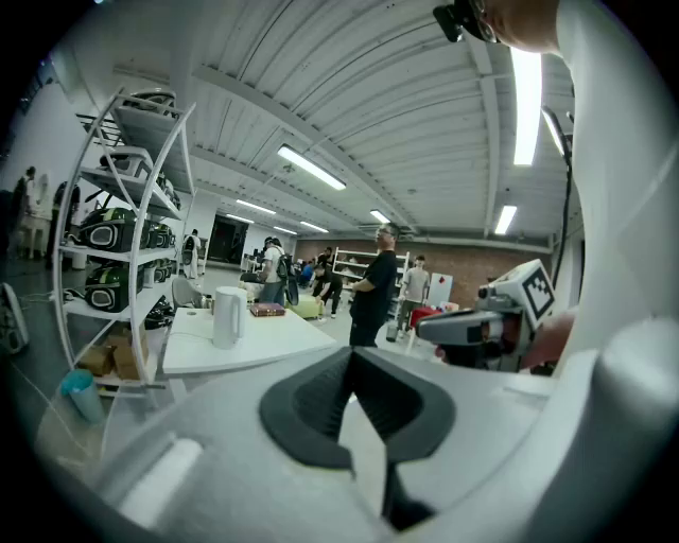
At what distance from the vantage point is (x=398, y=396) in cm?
6.3

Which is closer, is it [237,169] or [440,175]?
[440,175]

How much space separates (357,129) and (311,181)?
5.989 ft

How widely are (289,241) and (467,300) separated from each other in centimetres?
620.7

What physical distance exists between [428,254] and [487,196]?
2.49m

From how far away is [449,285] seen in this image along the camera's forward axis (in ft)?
12.04

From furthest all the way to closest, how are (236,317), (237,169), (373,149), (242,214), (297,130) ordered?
(242,214) → (237,169) → (373,149) → (297,130) → (236,317)

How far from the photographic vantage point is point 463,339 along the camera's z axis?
0.16 meters

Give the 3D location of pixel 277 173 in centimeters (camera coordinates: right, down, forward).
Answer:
(-127.1, -179.1, 257.6)

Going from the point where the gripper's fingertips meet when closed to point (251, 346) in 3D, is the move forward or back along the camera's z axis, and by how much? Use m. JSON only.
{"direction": "forward", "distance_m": 0.527}

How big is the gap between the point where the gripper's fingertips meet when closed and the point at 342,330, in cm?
324.9

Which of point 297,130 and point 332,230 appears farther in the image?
point 332,230

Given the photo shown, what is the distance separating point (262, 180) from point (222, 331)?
3.61m

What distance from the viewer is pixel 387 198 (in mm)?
3147

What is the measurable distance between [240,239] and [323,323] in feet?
16.01

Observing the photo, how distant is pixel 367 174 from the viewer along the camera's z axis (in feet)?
8.43

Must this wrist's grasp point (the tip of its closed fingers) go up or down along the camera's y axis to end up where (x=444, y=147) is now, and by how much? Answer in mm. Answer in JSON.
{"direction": "up", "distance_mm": 1635}

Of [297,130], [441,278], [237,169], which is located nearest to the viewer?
[297,130]

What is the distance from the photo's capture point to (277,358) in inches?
24.49

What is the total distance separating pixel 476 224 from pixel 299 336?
462.2 centimetres

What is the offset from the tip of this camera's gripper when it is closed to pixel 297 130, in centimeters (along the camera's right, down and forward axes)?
(-60.0, -175.4, 144.2)

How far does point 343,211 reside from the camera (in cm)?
478.5

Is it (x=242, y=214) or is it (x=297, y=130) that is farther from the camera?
(x=242, y=214)

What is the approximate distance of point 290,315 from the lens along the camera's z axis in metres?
1.15

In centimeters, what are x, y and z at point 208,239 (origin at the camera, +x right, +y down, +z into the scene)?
(-489.6, -109.3, 462.9)

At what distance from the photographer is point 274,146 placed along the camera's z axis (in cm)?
213.0

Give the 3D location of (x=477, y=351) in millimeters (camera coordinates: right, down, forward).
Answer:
(185, 115, 173)
